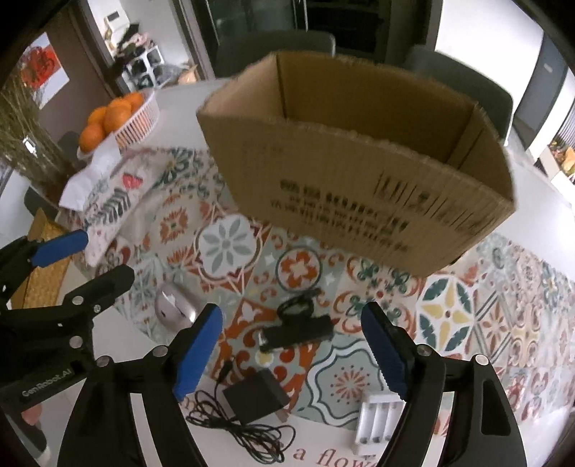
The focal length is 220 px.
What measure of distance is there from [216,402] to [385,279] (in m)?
0.229

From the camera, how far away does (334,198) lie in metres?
0.161

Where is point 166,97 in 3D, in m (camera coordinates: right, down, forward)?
(-0.382, -0.461, 0.482)

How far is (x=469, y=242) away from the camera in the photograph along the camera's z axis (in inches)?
4.97

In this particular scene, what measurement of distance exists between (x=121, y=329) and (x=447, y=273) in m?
0.434

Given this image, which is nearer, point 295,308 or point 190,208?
point 295,308

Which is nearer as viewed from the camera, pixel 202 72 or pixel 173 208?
pixel 173 208

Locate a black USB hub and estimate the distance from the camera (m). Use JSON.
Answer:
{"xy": [296, 330], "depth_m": 0.189}

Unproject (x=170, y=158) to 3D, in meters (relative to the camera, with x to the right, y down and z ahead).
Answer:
(-0.197, -0.145, 0.304)

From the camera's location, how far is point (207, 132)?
14.5cm

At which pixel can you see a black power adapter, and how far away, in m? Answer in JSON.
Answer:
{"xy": [256, 400], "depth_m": 0.164}

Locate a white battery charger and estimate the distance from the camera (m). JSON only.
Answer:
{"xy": [377, 421], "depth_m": 0.160}

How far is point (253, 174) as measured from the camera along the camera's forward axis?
6.89 inches

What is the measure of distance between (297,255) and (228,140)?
0.472 feet

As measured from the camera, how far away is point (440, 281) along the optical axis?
0.709ft

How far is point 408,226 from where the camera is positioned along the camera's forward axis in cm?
14.9

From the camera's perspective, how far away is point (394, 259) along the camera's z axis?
0.207 meters

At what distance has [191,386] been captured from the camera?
6.2 centimetres

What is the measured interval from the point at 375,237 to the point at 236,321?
164 millimetres

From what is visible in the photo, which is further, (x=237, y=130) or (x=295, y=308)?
(x=295, y=308)
